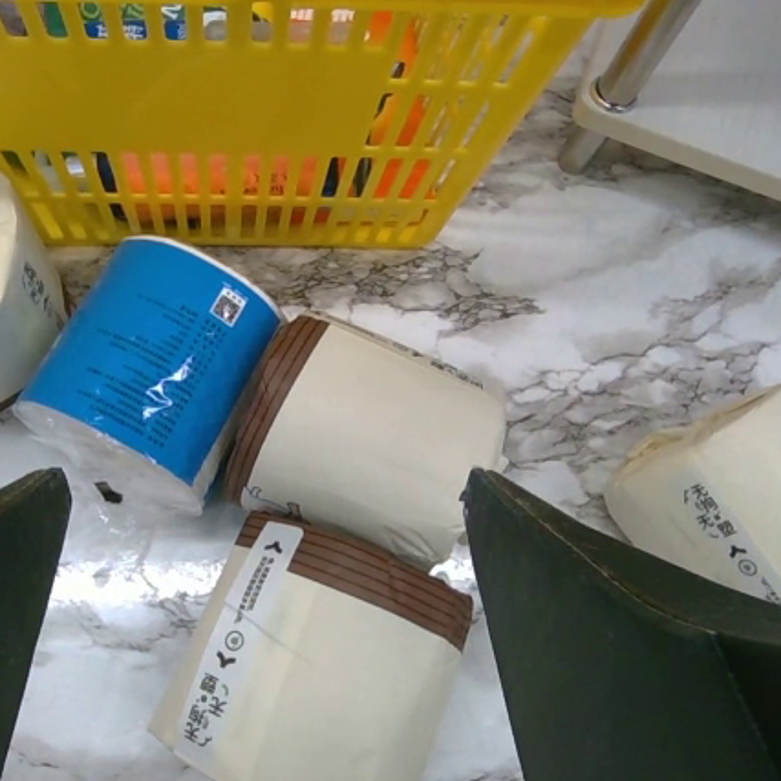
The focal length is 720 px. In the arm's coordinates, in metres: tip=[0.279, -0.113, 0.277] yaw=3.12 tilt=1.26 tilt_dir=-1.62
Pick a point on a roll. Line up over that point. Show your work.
Roll: at (364, 436)
Where the gripper would land: (249, 592)
Offset right in the picture ≈ 0.049 m
Offset up in the picture ≈ 0.065 m
Picture right, in the arm's axes = (cos(yaw), sin(yaw)) = (cos(3.12), sin(3.12)) = (-1.000, 0.022)
Picture up, in the arm's axes = (-sin(yaw), cos(yaw)) = (-0.022, -1.000)
Move = offset right × picture right + offset up × picture up = 0.049 × (-1.000, 0.022) + 0.065 × (-0.022, -1.000) = (-0.050, -0.064) m
Target = tip + move = (0.279, -0.113) + (-0.050, -0.064) = (0.229, -0.177) m
Distance to move = √((-0.050)² + (-0.064)²) = 0.081 m
Lined up to begin with (within 0.02 m)? 0.081 ≥ 0.02, so no
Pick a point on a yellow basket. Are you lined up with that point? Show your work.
Yellow basket: at (198, 97)
Where the gripper would land: (249, 592)
Offset right in the picture ≈ -0.028 m
Offset up in the picture ≈ 0.205 m
Picture right, in the arm's axes = (cos(yaw), sin(yaw)) = (cos(3.12), sin(3.12)) = (-1.000, 0.022)
Picture up, in the arm's axes = (-sin(yaw), cos(yaw)) = (-0.022, -1.000)
Move = offset right × picture right + offset up × picture up = -0.028 × (-1.000, 0.022) + 0.205 × (-0.022, -1.000) = (0.023, -0.206) m
Target = tip + move = (0.279, -0.113) + (0.023, -0.206) = (0.302, -0.319) m
Distance to move = √(0.023² + (-0.206)²) = 0.207 m
Lined up (within 0.02 m)? 0.207 ≥ 0.02, so no
